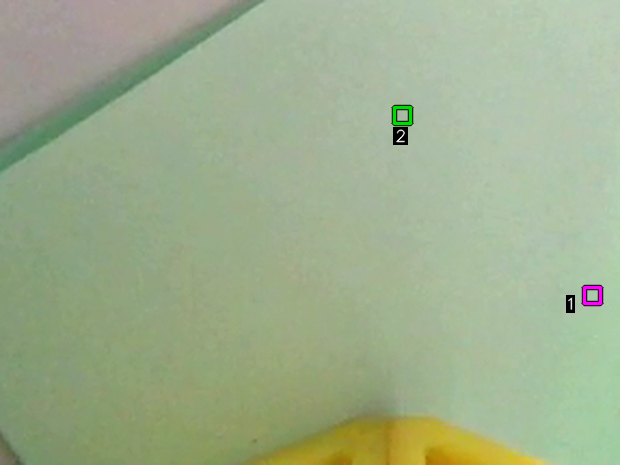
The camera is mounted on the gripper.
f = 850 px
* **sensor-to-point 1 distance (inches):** 4.5
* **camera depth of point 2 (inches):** 3.1
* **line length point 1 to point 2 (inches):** 2.0
